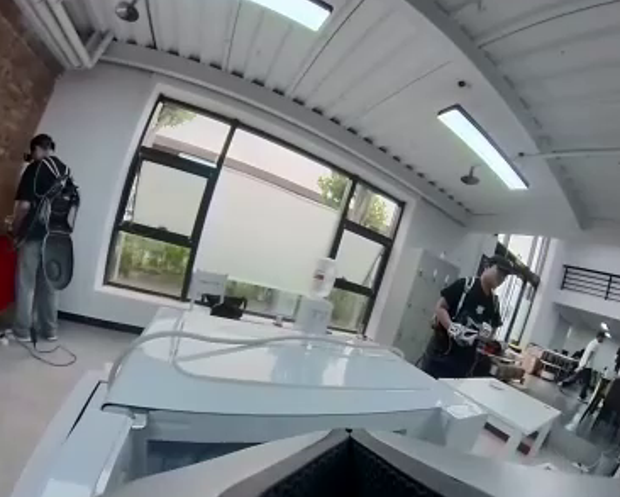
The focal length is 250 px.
Pixel (363,201) or pixel (248,182): which one is farther away from the camera?
Answer: pixel (363,201)
Is it the case that pixel (422,318) lies farther from the camera than pixel (431,82)? Answer yes or no.
Answer: yes
More than 0.5 meters between the camera and pixel (170,351)? Answer yes or no.
Answer: no
How far is pixel (363,201) to pixel (431,82)?
Answer: 2.01 meters
Camera-to-pixel (155,340) range?
Answer: 0.26 meters
how far between pixel (170,351) and pixel (422,318)
Answer: 3.65 meters
What's the range from the camera to pixel (290,126)?
Answer: 3.05 meters
